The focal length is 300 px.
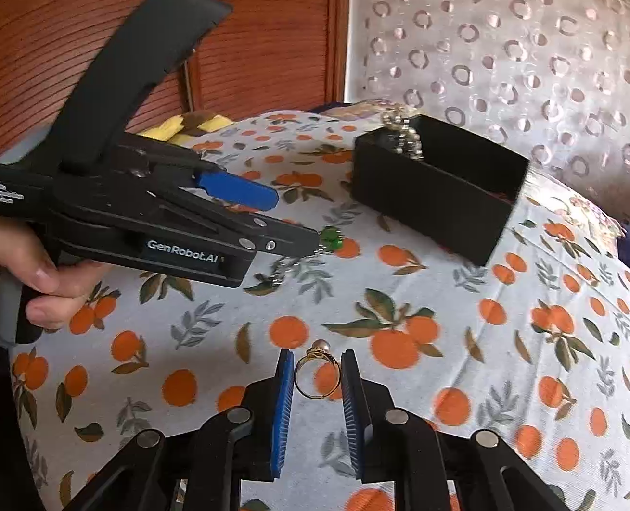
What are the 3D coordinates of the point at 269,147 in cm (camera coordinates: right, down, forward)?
(-5.4, -12.9, 33.4)

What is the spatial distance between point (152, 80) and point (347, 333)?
149 mm

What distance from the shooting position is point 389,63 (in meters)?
1.802

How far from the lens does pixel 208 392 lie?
0.426 ft

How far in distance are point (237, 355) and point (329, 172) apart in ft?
0.668

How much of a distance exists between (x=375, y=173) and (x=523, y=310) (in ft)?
0.487

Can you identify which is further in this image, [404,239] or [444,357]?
[404,239]

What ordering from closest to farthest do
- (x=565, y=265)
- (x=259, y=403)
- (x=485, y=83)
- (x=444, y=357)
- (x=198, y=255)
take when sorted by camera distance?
(x=259, y=403)
(x=198, y=255)
(x=444, y=357)
(x=565, y=265)
(x=485, y=83)

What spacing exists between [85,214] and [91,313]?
132mm

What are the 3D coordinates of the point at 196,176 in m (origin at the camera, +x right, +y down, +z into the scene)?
(-0.077, -0.053, 0.178)

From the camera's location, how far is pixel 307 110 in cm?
122.0

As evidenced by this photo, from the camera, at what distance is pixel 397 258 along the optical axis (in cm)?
19.9

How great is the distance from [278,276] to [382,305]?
6.7 centimetres

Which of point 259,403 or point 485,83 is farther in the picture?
point 485,83

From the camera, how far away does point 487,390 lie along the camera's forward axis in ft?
0.419

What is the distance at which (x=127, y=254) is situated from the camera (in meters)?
0.089

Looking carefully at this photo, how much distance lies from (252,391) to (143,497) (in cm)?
5.3

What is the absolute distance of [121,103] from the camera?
0.242 ft

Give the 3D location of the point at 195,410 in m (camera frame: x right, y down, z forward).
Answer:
(-0.059, 0.074, 0.122)

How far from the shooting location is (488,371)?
13.6cm

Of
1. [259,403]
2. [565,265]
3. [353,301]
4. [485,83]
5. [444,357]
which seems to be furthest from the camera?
[485,83]

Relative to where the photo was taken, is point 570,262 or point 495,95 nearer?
point 570,262

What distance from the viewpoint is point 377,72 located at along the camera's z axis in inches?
74.98
